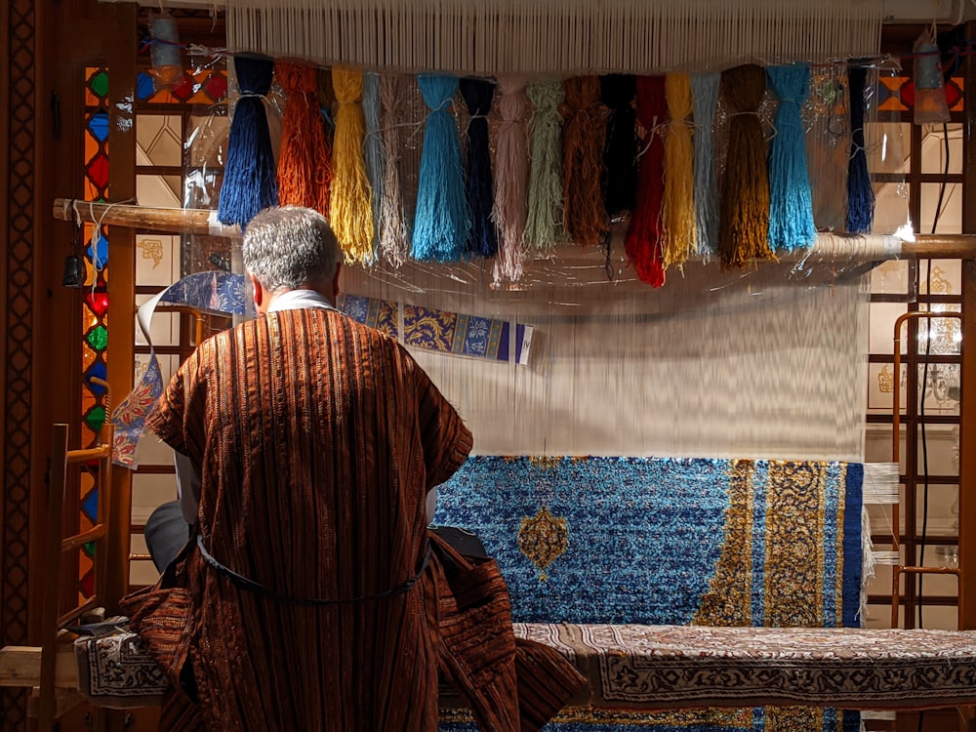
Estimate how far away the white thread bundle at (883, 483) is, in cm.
272.3
